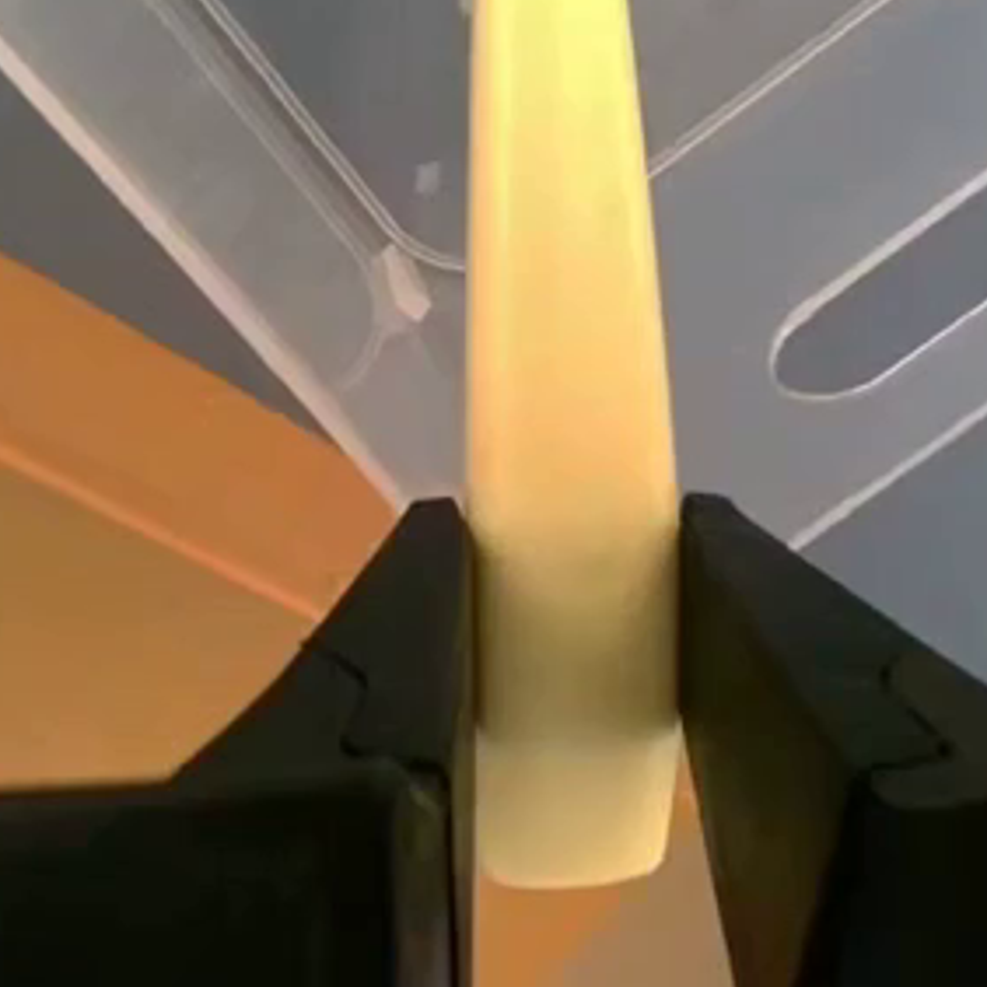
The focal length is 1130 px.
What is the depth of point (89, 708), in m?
0.207
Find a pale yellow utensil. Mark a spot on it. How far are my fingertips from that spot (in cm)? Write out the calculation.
Where the fingertips would meet: at (562, 570), depth ~ 10.9 cm
Pale yellow utensil: at (554, 281), depth ~ 9.9 cm
Ahead = object depth - fingertip depth = 9.9 - 10.9 = -1.0 cm
Right of the fingertips ~ -0.2 cm
Down from the fingertips ~ -2.7 cm
Total distance = sqrt(ahead**2 + right**2 + down**2) = sqrt((-1.0)**2 + (-0.2)**2 + (-2.7)**2) = 2.9 cm
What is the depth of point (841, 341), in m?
0.205
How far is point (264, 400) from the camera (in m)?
0.191
